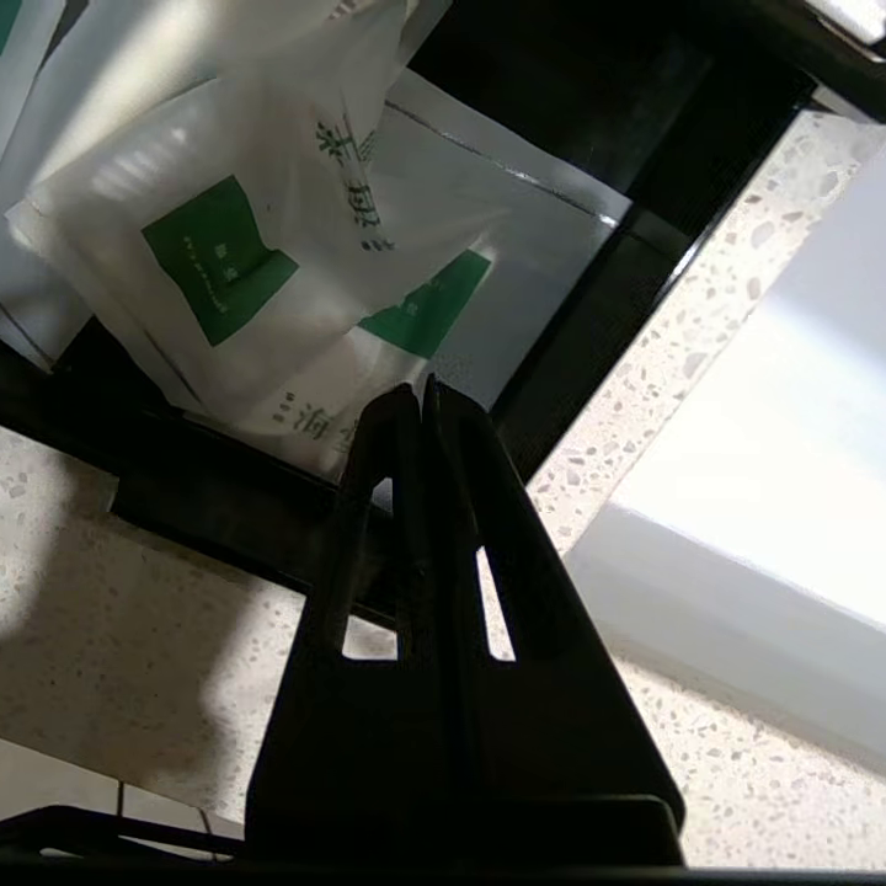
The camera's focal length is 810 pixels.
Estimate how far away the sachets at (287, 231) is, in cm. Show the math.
Actual span ≈ 5.9 cm
Edges: (190, 90), (352, 327)
Span in pixels = √((352 − 190)² + (327 − 90)²) = 287 px
Depth = focal length × actual span ÷ span in pixels = 810 × 5.9 ÷ 287 = 16.7 cm
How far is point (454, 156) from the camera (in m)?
0.175
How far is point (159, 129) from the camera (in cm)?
16.2
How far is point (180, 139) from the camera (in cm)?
16.2
